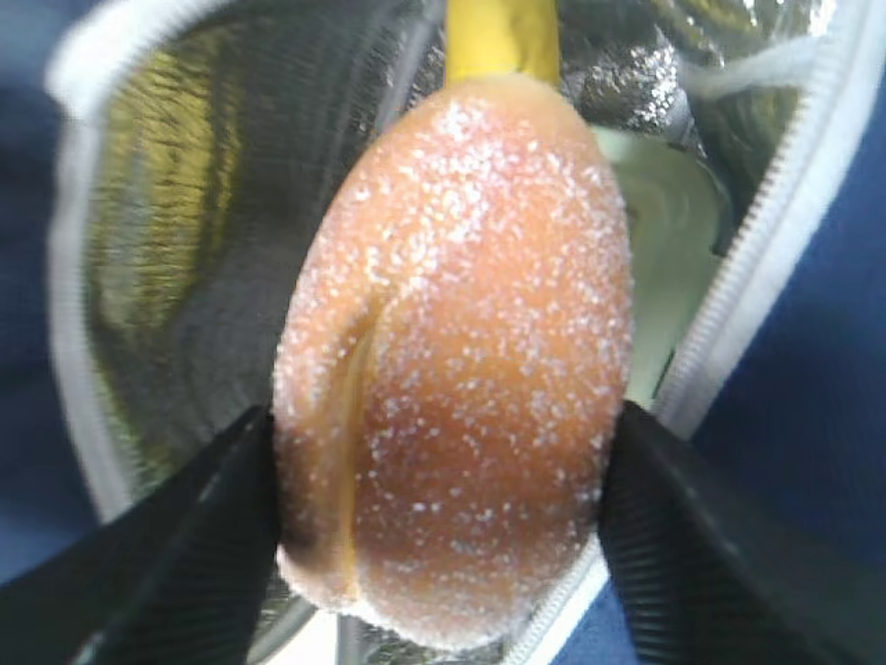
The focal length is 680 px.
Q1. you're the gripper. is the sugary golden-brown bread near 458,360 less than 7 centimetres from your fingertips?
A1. yes

